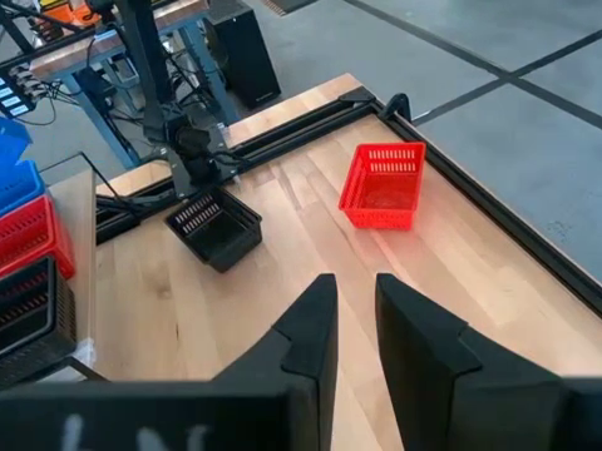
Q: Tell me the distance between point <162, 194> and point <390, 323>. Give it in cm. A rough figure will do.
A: 78 centimetres.
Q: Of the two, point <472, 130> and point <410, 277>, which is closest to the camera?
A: Point <410, 277>.
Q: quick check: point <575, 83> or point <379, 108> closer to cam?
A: Point <379, 108>.
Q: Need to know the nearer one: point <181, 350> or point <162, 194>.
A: Point <181, 350>.
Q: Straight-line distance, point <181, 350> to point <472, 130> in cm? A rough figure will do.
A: 174 centimetres.
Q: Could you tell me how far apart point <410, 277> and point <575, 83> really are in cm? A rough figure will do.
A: 196 centimetres.
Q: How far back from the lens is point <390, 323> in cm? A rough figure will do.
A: 8 centimetres.
